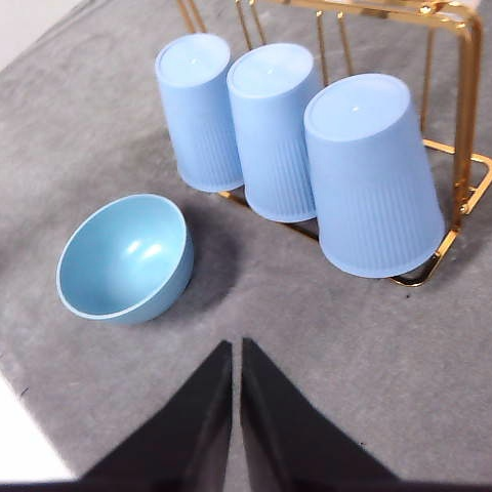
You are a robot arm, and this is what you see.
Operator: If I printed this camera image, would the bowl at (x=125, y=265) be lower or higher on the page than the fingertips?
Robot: Higher.
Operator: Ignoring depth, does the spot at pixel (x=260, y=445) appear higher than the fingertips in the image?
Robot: No.
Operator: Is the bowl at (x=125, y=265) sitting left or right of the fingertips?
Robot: Left.
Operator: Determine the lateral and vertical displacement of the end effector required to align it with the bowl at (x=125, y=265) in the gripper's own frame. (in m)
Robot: 0.10 metres left, 0.10 metres down.
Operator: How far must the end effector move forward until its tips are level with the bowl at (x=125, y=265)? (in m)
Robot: ~0.29 metres.
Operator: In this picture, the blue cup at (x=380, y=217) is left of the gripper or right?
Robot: Right.
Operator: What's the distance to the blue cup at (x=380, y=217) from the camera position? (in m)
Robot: ~0.27 metres.
